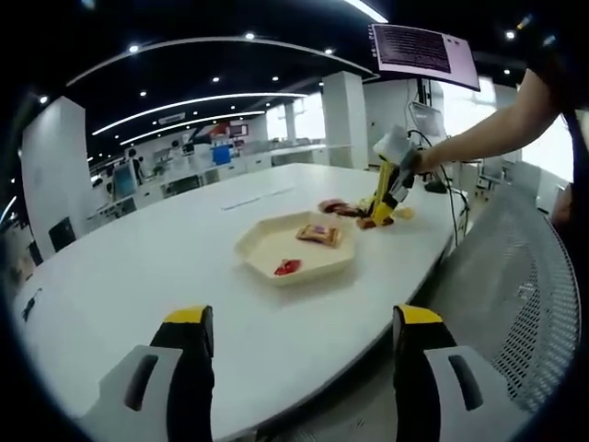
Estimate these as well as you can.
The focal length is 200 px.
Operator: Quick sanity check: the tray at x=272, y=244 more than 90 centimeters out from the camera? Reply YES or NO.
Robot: NO.
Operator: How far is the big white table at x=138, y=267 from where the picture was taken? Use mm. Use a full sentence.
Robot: The big white table at x=138, y=267 lies at roughly 326 millimeters from the camera.
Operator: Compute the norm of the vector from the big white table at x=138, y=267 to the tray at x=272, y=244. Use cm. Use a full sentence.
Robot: Taking depth into account, the big white table at x=138, y=267 and the tray at x=272, y=244 are 33.6 centimeters apart.
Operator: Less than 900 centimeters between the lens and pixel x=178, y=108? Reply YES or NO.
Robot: YES.
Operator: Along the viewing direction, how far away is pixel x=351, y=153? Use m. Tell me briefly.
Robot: The z-distance from the camera to pixel x=351, y=153 is 3.959 meters.
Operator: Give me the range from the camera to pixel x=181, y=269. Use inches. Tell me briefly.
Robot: The range from the camera to pixel x=181, y=269 is 12.6 inches.
